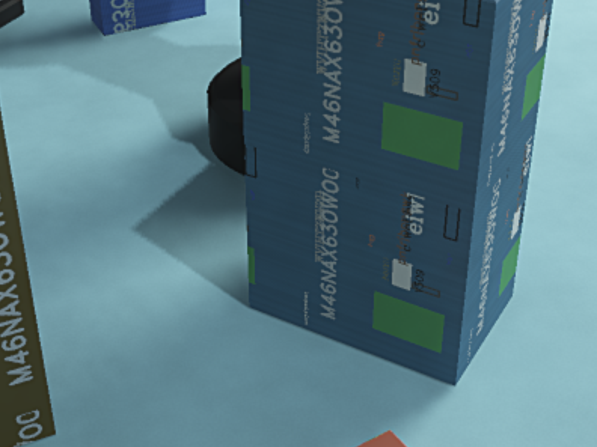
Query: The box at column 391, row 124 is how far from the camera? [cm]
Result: 37.0
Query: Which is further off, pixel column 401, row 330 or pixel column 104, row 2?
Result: pixel column 104, row 2
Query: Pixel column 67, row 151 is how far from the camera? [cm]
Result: 56.1
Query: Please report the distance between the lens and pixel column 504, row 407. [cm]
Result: 41.1
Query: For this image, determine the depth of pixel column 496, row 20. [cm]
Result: 33.1
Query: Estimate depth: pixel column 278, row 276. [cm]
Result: 43.8
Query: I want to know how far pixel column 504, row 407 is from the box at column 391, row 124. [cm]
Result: 12.1
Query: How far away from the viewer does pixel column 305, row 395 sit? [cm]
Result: 41.6
